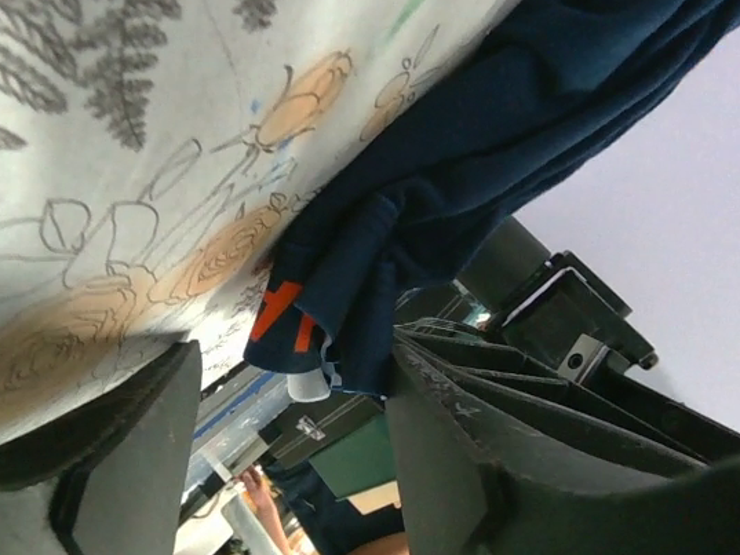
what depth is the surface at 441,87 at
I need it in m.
0.135
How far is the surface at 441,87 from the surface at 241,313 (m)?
0.082
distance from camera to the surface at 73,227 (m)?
0.066
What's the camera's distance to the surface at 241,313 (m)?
0.169
